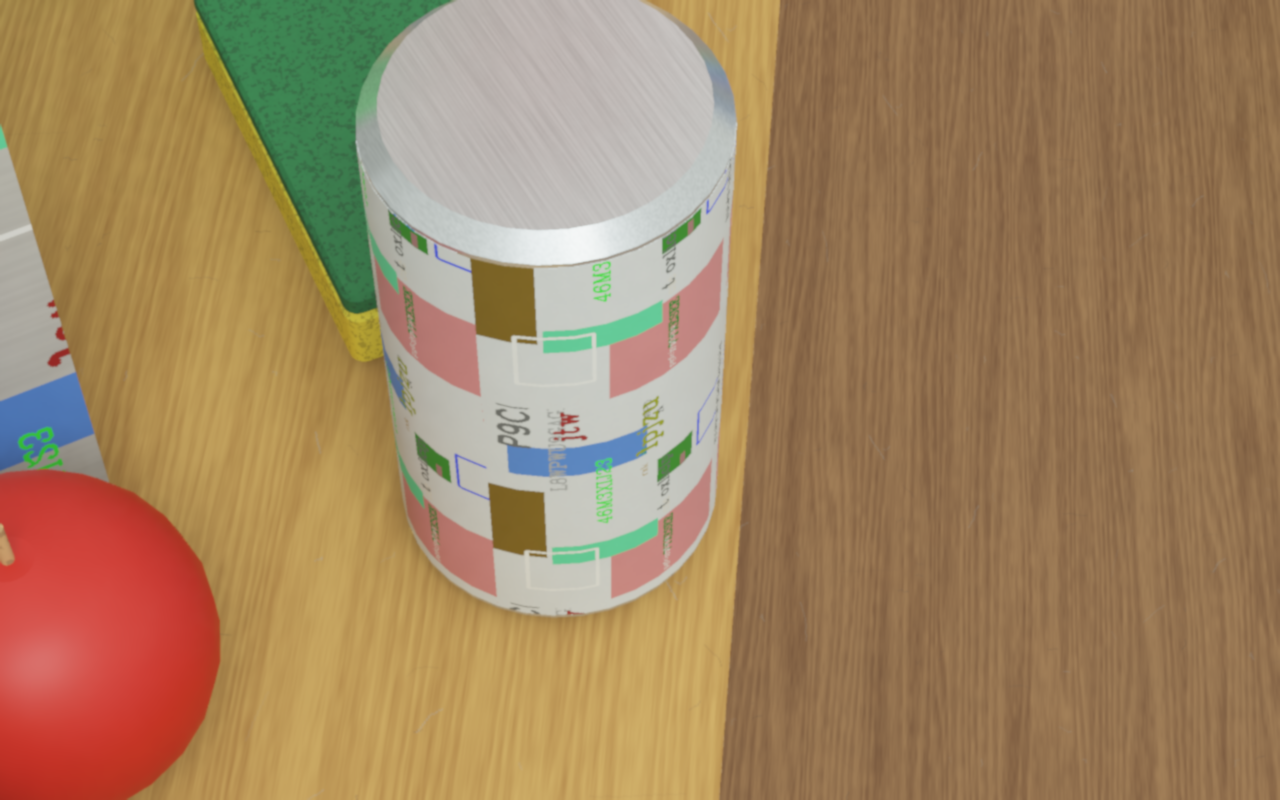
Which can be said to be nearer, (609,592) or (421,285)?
(421,285)

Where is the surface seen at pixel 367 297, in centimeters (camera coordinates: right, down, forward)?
(-5.8, -2.2, 52.4)

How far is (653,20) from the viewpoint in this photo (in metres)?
0.43

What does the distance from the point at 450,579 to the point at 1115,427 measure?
1.13 m

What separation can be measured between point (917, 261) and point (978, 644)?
0.30 metres

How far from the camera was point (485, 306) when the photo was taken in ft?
1.38

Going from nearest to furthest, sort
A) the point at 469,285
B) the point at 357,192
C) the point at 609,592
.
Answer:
the point at 469,285, the point at 609,592, the point at 357,192

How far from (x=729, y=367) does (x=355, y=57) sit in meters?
0.11

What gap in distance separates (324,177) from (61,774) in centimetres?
15.8

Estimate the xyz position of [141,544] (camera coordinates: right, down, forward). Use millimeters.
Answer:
(-91, 26, 451)

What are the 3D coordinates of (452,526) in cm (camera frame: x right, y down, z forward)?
(-3.7, 2.5, 48.5)

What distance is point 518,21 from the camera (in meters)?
0.43

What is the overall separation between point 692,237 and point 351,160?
5.77 inches

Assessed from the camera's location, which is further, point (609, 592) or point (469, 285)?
point (609, 592)

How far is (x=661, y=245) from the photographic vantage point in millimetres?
414

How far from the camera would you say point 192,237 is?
563 millimetres

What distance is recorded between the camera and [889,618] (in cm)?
150.0

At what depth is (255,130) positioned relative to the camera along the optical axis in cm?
56.0

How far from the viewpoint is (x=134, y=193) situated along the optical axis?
57.1 centimetres

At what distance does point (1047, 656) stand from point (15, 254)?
1.11 m

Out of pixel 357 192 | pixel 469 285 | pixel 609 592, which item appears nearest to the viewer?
pixel 469 285

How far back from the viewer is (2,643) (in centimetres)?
43.3
